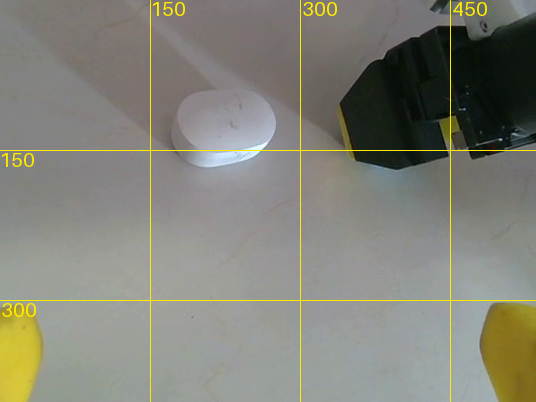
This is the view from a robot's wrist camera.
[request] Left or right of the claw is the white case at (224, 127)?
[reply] Left.
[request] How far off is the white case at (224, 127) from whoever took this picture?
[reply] 9.4 in.
